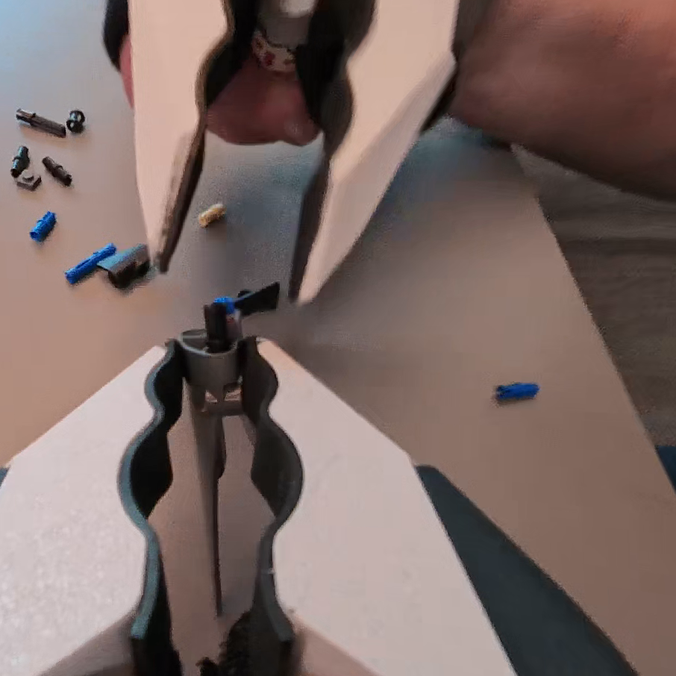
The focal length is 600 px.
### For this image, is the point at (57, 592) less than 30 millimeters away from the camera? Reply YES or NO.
NO.

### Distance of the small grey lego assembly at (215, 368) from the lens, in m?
0.130

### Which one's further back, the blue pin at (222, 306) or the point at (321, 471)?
blue pin at (222, 306)

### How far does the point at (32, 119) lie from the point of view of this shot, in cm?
26.9

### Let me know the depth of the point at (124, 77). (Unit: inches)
6.7

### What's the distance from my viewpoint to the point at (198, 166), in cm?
13.0

